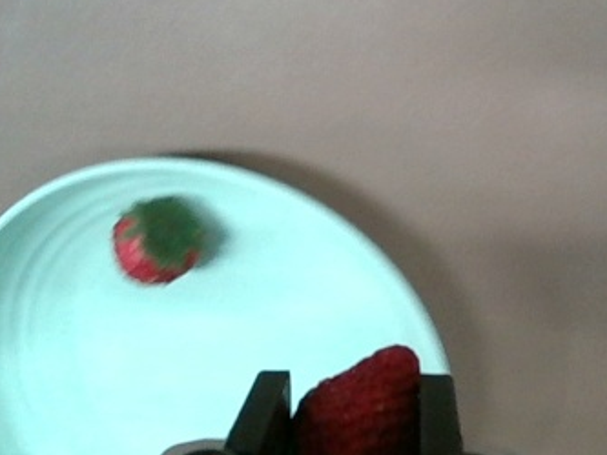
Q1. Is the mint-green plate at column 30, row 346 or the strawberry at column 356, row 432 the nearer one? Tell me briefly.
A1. The strawberry, I think.

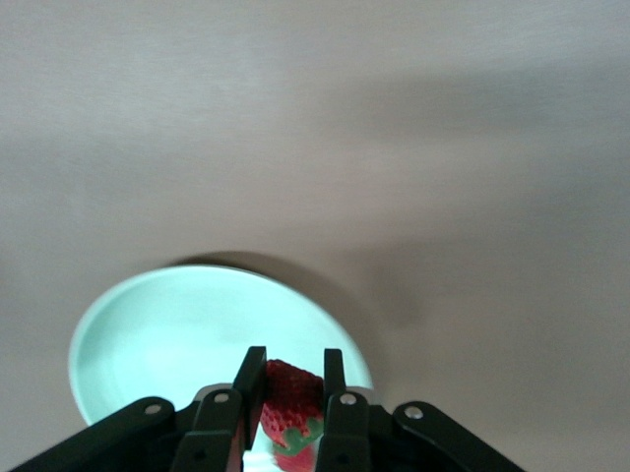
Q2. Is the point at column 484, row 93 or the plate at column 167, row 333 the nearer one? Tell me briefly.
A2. The point at column 484, row 93, I think.

